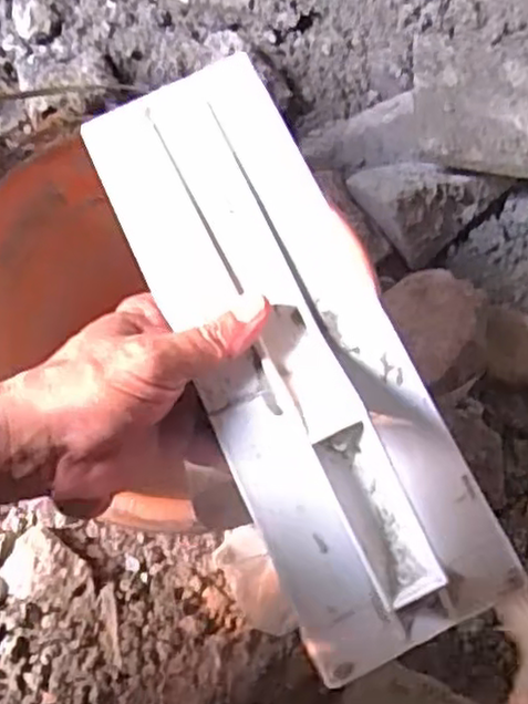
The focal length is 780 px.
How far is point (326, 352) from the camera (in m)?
0.335
